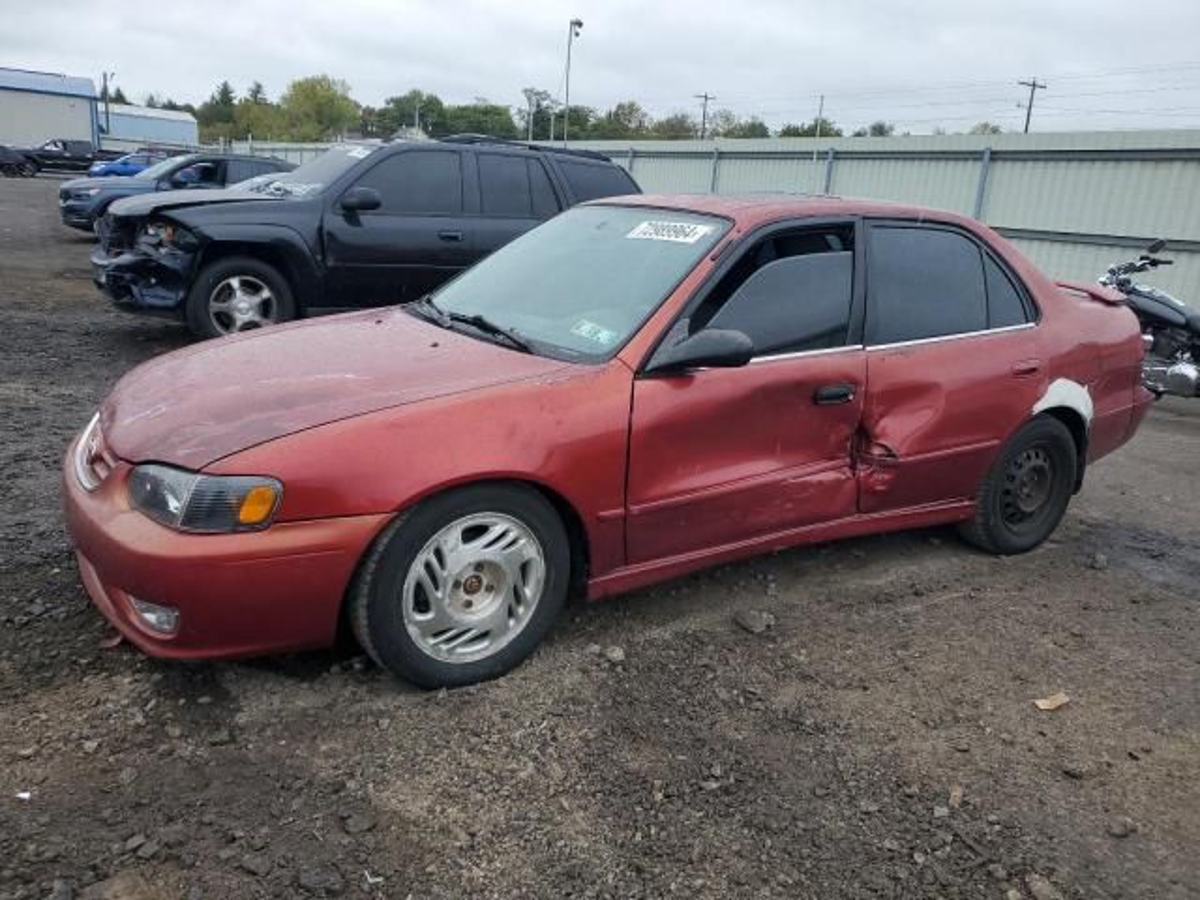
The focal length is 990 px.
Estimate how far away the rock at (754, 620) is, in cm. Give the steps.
Edge pixels: (733, 618), (775, 624)
Actual span ≈ 15.9 cm
Apparent span = √((775 - 733)² + (624 - 618)²) = 42 px
Distance from the camera = focal length × actual span / apparent span = 990 × 15.9 / 42 = 374.8 cm
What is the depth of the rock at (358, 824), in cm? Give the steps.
Edge pixels: (343, 824), (377, 822)
Actual span ≈ 8.5 cm
Apparent span = √((377 - 343)² + (824 - 822)²) = 34 px
Distance from the camera = focal length × actual span / apparent span = 990 × 8.5 / 34 = 247.5 cm
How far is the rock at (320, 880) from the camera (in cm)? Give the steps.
Edge pixels: (297, 881), (343, 882)
Actual span ≈ 10.7 cm
Apparent span = √((343 - 297)² + (882 - 881)²) = 46 px
Distance from the camera = focal length × actual span / apparent span = 990 × 10.7 / 46 = 230.3 cm
